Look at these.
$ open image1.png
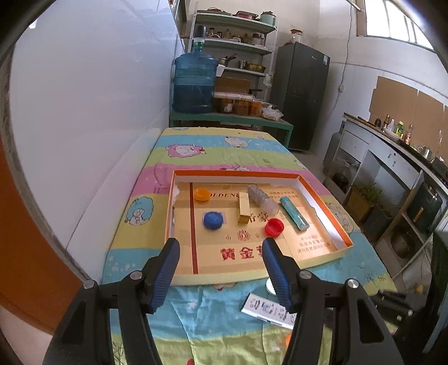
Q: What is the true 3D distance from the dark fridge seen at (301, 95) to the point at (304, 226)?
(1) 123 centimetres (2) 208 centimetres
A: 2
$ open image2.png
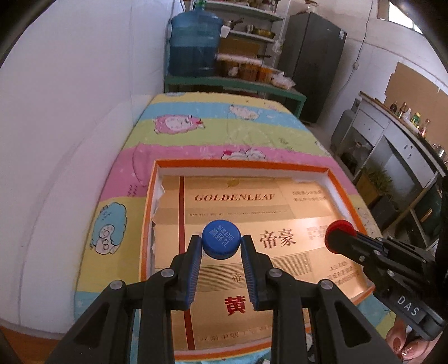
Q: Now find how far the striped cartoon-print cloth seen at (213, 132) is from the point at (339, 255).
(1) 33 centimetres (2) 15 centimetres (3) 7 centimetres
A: 1
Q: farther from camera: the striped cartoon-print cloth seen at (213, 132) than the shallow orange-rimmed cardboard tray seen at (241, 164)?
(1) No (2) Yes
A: 2
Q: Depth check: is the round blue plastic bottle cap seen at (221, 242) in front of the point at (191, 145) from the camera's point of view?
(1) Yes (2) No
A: 1
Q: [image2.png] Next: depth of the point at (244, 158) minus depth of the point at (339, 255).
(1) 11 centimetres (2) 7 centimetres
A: 1
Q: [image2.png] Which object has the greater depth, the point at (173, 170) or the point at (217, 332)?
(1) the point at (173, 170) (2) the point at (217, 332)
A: 1
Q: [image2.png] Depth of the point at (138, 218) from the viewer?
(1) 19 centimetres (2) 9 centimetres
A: 1
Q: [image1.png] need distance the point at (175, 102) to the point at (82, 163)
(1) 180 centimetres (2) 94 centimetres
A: 2
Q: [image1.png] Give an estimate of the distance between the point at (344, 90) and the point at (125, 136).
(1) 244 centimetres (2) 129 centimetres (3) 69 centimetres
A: 1
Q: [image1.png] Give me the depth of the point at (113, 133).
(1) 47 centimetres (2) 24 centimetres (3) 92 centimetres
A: 2
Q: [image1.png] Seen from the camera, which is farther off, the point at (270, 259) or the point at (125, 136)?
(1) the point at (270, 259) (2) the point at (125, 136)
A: 2
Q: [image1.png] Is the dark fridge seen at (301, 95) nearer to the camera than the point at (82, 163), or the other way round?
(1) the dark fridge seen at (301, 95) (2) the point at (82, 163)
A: 2
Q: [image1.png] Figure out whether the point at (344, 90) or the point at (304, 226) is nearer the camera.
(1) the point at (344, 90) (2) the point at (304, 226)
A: 2
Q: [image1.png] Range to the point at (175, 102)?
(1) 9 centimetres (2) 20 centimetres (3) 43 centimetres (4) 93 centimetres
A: 4
